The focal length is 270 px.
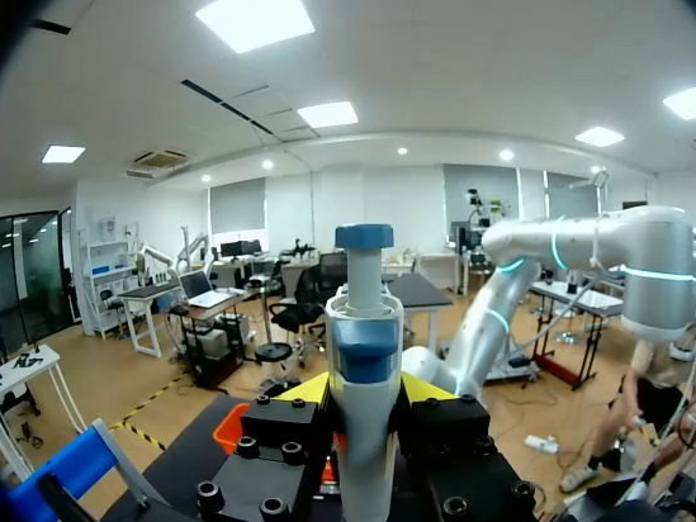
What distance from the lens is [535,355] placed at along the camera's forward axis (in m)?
1.967

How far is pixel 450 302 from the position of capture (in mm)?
1748

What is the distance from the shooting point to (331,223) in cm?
521.1

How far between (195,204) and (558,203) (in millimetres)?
8196

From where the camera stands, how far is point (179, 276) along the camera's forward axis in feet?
6.484

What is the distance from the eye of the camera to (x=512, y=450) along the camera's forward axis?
1.066 m

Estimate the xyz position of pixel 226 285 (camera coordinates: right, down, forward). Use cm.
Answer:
(-260.7, 50.4, 534.0)

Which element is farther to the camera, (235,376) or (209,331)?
(209,331)

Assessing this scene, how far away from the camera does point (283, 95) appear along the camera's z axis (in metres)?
2.233

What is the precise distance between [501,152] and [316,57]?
3.520m

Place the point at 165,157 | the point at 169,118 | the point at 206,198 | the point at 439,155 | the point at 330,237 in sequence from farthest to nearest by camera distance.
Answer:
the point at 206,198, the point at 330,237, the point at 439,155, the point at 165,157, the point at 169,118

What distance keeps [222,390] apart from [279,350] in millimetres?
672

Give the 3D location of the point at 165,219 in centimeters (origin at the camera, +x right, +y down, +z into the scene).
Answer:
(-379.7, -89.5, 462.6)

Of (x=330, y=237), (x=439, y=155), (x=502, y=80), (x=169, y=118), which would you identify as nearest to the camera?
(x=502, y=80)

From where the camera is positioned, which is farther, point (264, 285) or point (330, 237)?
point (330, 237)

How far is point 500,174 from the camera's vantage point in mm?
4724

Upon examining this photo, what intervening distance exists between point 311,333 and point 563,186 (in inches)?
219.07

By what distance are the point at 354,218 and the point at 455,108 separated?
296.7 cm

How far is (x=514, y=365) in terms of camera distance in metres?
1.851

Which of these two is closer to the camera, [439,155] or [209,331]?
[209,331]

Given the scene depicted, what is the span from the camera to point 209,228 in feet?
18.699

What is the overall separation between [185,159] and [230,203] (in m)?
2.036

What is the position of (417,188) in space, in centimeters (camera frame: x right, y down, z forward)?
(134.5, -143.4, 501.0)
